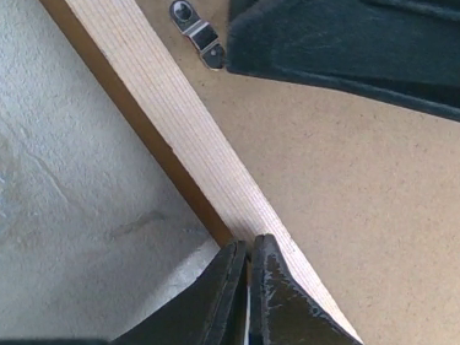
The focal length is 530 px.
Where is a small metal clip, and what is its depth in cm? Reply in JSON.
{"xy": [196, 30], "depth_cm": 14.9}
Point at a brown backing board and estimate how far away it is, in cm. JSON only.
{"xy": [453, 269], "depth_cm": 21.1}
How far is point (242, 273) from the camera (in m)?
0.118
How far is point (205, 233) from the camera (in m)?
0.163
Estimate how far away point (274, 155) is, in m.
0.165
